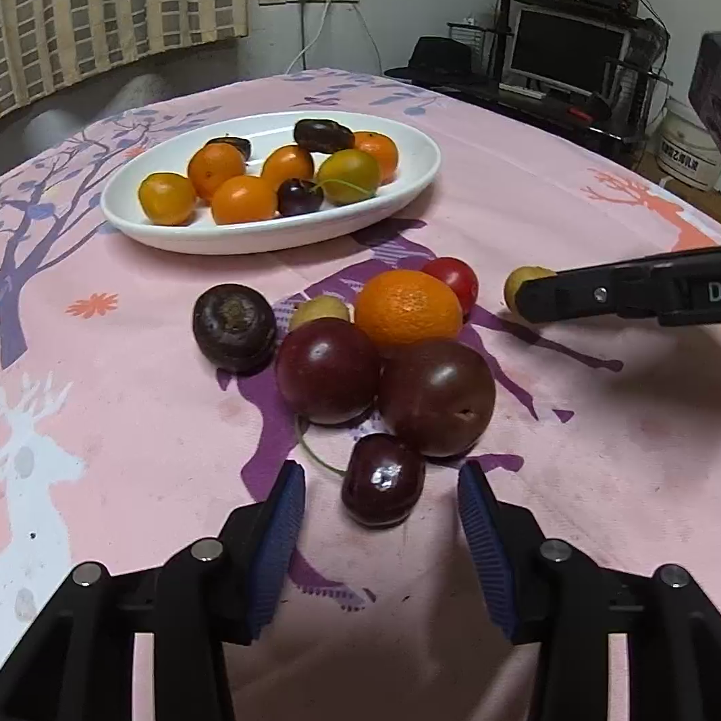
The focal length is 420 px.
Prompt: If a robot mixed up left and right and fetched what it thought was the right one of the dark cherry at [384, 489] and the dark round fruit at [234, 327] in this image, which would it bring, the dark cherry at [384, 489] or the dark round fruit at [234, 327]?
Response: the dark round fruit

Prompt: If this photo were mirrored horizontally, would the dark cherry at [384, 489] appear to the left or right of the dark round fruit at [234, 327]?
Response: left

